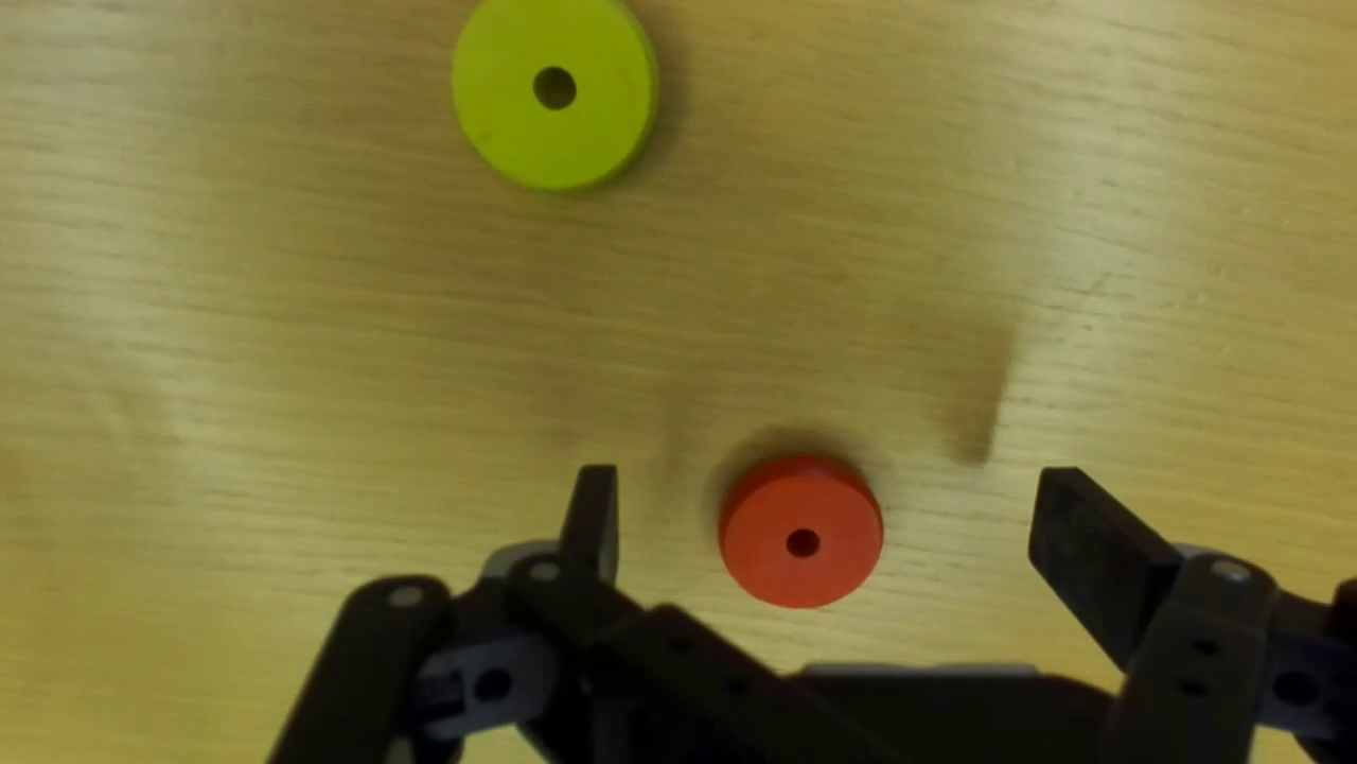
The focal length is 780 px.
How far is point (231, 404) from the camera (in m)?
0.174
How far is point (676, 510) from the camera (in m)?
0.184
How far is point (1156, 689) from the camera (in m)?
0.084
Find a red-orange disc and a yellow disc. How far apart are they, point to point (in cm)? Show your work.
Red-orange disc: at (803, 516), depth ≈ 17.3 cm
Yellow disc: at (553, 59), depth ≈ 13.8 cm
Offset in the image plane ≈ 10.0 cm
Depth offset = 17.3 - 13.8 = 3.5 cm
Straight-line distance = sqrt(offset in the image plane^2 + depth offset^2) = sqrt(10.0^2 + 3.5^2) = 10.6 cm
